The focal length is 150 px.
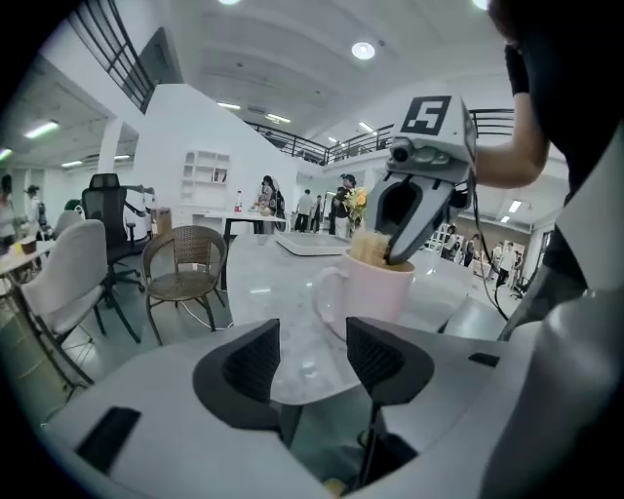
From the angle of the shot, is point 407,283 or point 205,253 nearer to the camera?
point 407,283

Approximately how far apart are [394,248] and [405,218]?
1.24 inches

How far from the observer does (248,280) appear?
0.766 feet

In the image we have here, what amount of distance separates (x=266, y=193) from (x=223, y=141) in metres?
1.511

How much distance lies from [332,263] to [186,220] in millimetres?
3130

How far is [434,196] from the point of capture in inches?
4.48

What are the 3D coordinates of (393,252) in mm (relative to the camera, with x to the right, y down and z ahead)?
(76, 6, 130)

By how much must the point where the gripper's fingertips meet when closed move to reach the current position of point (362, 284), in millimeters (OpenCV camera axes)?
(35, -21, 15)

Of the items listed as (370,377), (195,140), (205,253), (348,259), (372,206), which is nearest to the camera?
(370,377)

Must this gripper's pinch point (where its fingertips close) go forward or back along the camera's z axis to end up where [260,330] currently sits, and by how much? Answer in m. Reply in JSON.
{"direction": "back", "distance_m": 0.037}

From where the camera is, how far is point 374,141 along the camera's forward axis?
340.0 centimetres

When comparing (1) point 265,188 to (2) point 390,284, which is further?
(1) point 265,188

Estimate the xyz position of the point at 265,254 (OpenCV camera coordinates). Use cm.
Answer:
(-12.7, 2.1, 37.7)

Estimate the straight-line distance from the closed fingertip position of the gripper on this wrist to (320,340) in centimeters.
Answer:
5.2

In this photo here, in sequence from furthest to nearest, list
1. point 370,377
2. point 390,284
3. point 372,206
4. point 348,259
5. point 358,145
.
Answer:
point 358,145 → point 372,206 → point 348,259 → point 390,284 → point 370,377

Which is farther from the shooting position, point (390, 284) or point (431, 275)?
point (431, 275)

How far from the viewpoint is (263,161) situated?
9.772 feet

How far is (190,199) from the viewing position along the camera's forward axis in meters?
2.304

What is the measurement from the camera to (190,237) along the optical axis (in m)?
0.836

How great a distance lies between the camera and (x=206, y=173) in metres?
2.357

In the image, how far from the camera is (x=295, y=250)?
413 mm

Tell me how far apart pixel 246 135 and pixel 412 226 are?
12.410 ft

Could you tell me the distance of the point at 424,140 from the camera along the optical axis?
10.7 cm

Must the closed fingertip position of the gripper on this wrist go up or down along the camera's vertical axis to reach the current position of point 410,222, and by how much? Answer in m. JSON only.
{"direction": "up", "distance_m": 0.077}

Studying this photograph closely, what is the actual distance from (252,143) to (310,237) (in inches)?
131.35

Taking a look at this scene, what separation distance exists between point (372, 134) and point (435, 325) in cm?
496.3

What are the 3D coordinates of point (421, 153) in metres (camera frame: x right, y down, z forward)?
(0.114, -0.099, 0.119)
